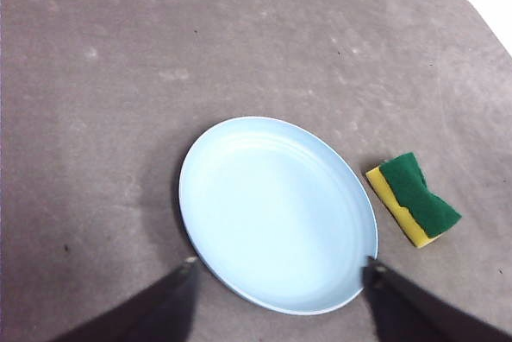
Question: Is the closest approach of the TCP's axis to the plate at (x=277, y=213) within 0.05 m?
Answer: no

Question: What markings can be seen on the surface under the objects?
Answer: Small specks and faint pale smudges

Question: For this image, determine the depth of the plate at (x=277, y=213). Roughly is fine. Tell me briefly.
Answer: Close to 0.38 m.

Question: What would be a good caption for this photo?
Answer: A pale blue plate and a green and yellow sponge lie on a grayish-brown surface.

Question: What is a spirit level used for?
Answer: It is used to check whether a surface is perfectly horizontal or vertical.

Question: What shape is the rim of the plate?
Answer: The plate has a rounded rim that looks oval from this angle.

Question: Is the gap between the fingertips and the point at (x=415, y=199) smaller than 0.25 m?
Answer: no

